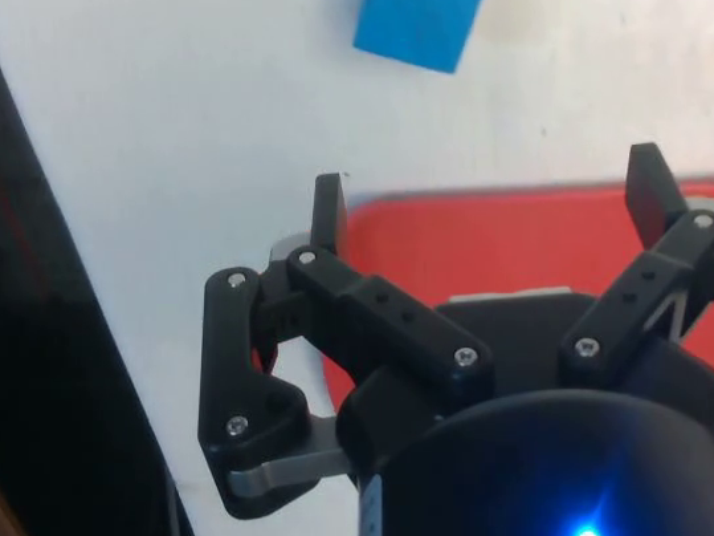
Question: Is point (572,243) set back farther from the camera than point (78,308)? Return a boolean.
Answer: False

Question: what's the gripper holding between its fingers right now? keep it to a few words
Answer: nothing, it's empty

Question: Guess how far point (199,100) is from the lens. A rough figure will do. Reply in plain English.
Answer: 18 inches.

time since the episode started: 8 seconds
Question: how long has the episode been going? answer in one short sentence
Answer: it's been going for 8 seconds.

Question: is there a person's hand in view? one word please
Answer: no

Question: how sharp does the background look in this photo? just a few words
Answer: a bit soft and blurry

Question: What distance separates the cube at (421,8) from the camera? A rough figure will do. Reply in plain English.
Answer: It's 14 inches away.

